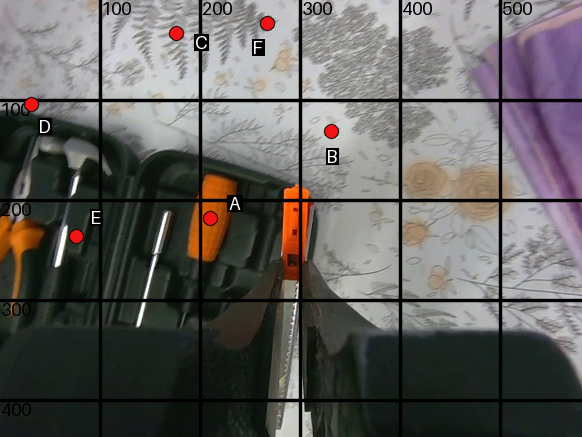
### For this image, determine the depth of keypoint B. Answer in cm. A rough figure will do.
roughly 27 cm

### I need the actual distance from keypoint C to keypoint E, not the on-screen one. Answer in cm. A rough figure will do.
roughly 18 cm

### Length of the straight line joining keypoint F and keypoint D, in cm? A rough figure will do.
roughly 23 cm

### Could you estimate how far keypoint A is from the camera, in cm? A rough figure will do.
roughly 26 cm

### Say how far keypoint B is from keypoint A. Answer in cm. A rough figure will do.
roughly 11 cm

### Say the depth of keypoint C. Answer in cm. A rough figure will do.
roughly 29 cm

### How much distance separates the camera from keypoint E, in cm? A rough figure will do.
roughly 28 cm

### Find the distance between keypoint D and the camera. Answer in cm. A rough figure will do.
roughly 32 cm

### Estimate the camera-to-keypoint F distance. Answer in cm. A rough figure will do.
roughly 28 cm

